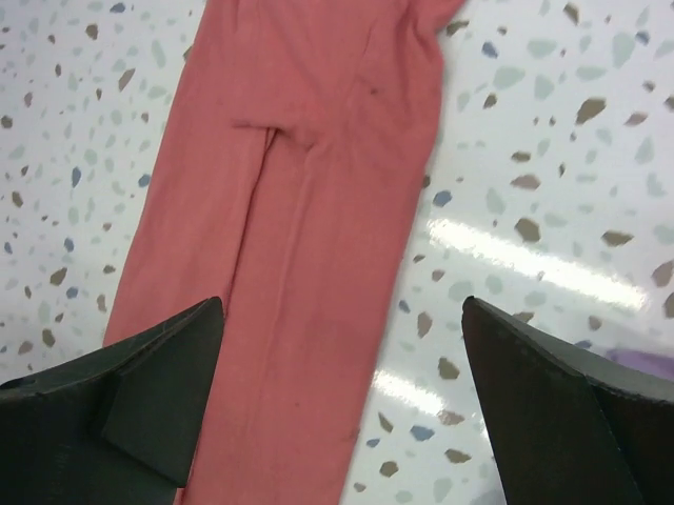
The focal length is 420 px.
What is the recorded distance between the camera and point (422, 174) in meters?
0.340

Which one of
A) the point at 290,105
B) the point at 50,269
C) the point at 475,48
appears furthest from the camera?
the point at 50,269

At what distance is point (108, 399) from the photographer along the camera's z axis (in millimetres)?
78

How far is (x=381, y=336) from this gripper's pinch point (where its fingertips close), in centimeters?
20.7

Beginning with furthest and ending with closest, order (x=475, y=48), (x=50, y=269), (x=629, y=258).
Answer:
(x=50, y=269) > (x=475, y=48) > (x=629, y=258)

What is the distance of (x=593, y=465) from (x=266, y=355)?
0.328 metres

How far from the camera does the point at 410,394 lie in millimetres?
341

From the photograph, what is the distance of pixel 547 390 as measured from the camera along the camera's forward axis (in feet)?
0.289

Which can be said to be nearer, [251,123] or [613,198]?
[613,198]

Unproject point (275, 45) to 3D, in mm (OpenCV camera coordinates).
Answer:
(-65, -199, 383)

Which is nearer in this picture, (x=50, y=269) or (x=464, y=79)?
(x=464, y=79)

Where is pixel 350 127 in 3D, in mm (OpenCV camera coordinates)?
(4, -113, 357)

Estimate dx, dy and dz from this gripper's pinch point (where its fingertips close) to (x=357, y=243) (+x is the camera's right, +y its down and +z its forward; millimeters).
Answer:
(12, -31, 206)

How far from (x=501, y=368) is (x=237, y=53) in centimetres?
39.0

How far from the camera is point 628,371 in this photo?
8.3 cm

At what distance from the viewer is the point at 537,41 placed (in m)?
0.326

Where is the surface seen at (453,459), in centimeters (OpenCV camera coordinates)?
(8.6, 16.1, 33.0)

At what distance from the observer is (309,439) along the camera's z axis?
36.1 cm

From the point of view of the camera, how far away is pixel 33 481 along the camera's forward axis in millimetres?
62

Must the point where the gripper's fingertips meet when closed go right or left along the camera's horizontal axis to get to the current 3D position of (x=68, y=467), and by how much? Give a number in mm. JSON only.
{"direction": "left", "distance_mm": 44}

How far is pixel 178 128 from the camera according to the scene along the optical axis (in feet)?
1.323

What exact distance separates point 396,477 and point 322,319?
14.4cm

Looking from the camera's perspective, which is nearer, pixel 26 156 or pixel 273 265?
pixel 273 265

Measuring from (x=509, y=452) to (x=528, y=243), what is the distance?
24.4 centimetres

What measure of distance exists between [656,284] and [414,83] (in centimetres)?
23.8

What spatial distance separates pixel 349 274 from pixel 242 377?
0.455 ft

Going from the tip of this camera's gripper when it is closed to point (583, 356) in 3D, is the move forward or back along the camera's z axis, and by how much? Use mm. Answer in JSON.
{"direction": "back", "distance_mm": 58}
